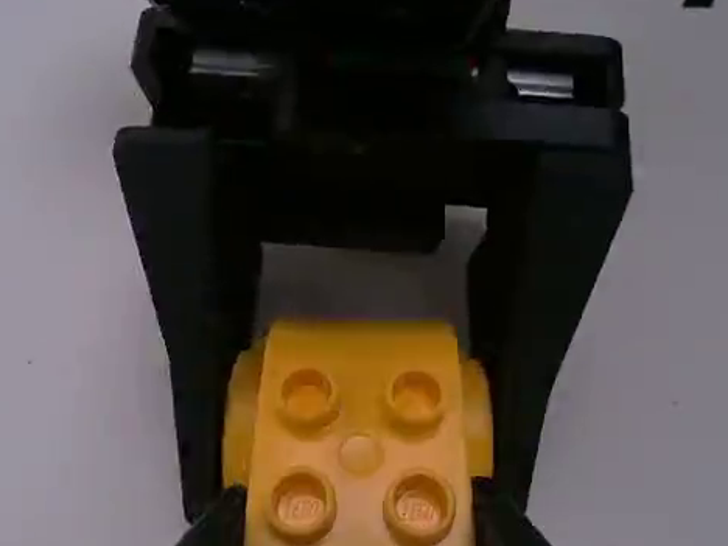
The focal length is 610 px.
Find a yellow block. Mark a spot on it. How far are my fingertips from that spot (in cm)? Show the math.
Where the fingertips would meet: at (361, 515), depth ≈ 9.5 cm
Yellow block: at (357, 425), depth ≈ 9.1 cm
Ahead = object depth − fingertip depth = 9.1 − 9.5 = -0.4 cm
Right of the fingertips ≈ -0.1 cm
Down from the fingertips ≈ -1.5 cm
Distance = √(ahead² + right² + down²) = √((-0.4)² + (-0.1)² + (-1.5)²) = 1.6 cm
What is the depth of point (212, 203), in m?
0.111
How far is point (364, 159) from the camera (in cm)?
12.5
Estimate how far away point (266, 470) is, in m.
0.087
